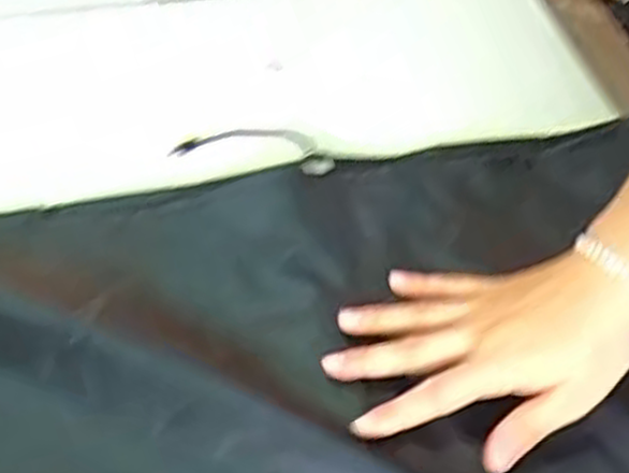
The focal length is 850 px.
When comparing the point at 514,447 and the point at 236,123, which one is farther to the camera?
the point at 236,123

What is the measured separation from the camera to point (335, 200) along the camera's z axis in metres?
0.566

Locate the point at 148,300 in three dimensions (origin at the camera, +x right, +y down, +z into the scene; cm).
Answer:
(-9.8, 3.8, 50.2)

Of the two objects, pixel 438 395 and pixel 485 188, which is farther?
pixel 485 188

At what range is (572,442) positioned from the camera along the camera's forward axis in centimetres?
43.7

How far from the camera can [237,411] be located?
434mm

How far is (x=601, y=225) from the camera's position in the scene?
1.437 feet

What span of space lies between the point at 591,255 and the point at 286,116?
553mm

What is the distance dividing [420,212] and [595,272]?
157 mm

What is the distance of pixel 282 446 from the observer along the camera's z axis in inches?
16.51

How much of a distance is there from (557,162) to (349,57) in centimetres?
37.4

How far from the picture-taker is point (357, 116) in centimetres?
99.7

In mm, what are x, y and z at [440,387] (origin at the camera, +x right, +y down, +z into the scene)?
(64, 77, 428)

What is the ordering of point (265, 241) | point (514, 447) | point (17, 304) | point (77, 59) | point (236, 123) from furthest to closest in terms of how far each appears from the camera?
1. point (236, 123)
2. point (77, 59)
3. point (265, 241)
4. point (17, 304)
5. point (514, 447)

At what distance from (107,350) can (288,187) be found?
0.578 ft

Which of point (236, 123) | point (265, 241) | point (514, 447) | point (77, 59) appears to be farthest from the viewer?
point (236, 123)

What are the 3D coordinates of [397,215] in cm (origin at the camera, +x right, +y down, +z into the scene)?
(5.4, -1.2, 55.8)

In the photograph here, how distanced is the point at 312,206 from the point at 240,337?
0.116m

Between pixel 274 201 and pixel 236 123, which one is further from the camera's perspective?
pixel 236 123

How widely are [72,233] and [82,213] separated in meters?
0.022

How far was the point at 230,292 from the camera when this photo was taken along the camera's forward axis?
0.510 meters

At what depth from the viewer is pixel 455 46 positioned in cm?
100.4

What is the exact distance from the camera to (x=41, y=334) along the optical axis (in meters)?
0.462
